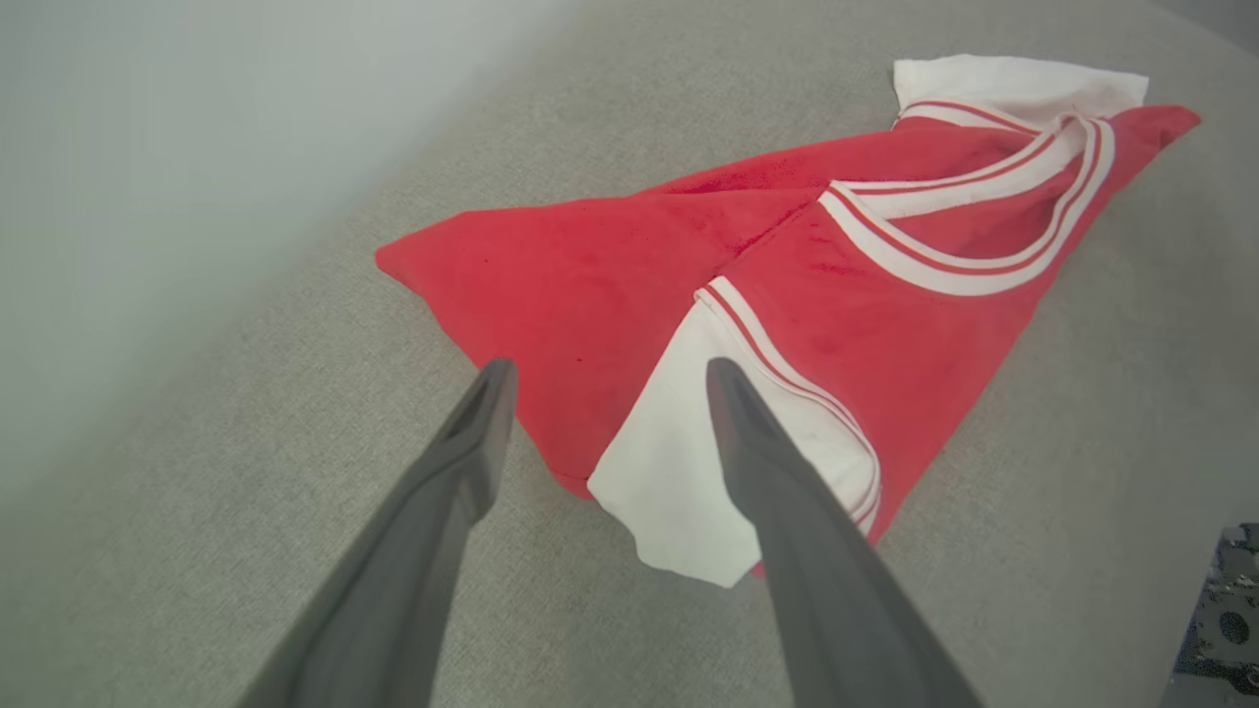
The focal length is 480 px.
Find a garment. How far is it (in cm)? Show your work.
Location: (841, 262)
Edges: (774, 153), (898, 506)
Size in pixels = √((898 - 774)² + (506 - 153)²) = 374 px
Actual size ≈ 19.1 cm
Distance = focal length · actual size / size in pixels = 480 · 19.1 / 374 = 24.5 cm
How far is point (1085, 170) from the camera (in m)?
0.242
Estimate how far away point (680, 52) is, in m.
0.356
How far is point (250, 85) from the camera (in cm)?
34.8
